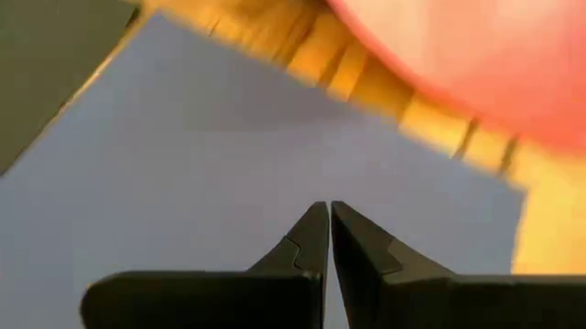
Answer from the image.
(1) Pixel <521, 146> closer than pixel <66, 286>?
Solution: Nope
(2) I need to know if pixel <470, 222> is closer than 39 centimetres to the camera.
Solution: Yep
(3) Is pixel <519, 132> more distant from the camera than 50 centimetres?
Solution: Nope
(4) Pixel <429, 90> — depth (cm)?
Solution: 23.2 centimetres
